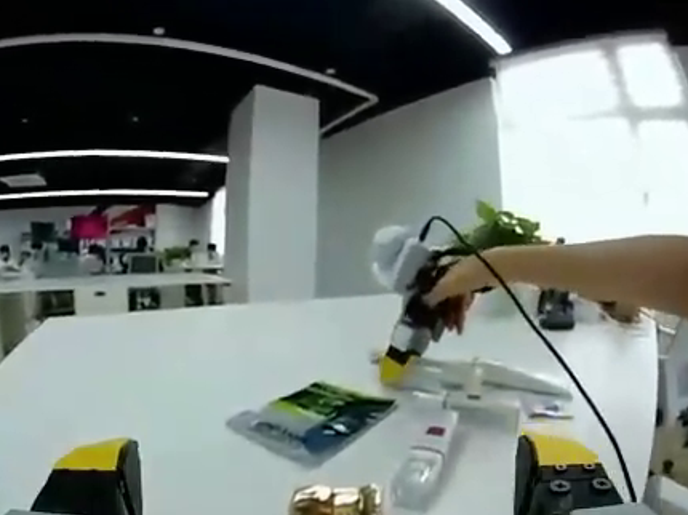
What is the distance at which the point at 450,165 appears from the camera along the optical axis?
2.84 metres

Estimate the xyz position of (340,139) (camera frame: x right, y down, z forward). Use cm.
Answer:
(-3.6, -151.3, 417.6)

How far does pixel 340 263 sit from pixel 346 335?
11.019ft

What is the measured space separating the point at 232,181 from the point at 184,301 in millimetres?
2327

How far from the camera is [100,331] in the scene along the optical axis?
0.62m

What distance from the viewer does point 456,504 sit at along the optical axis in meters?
0.18

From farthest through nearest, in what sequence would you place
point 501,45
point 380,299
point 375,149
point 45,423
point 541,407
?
point 375,149 → point 501,45 → point 380,299 → point 541,407 → point 45,423

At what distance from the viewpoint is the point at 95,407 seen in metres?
0.28

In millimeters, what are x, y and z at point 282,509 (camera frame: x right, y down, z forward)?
(-40, 170, 181)

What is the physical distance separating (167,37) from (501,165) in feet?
9.18

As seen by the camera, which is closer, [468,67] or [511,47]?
[511,47]

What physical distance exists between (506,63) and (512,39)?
248mm

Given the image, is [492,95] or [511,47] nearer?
[511,47]

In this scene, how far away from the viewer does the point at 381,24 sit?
7.274ft

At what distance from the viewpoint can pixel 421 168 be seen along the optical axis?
310.6 centimetres

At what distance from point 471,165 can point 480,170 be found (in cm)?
10.6

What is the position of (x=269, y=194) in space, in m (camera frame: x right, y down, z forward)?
(-0.657, -0.571, 2.947)

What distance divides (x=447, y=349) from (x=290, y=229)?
8.507ft

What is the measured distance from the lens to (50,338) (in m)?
0.52

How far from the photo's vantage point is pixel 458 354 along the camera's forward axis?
574 millimetres

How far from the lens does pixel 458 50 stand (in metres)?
2.43

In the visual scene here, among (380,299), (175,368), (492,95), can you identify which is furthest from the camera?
(492,95)

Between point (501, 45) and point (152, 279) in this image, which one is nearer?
point (501, 45)
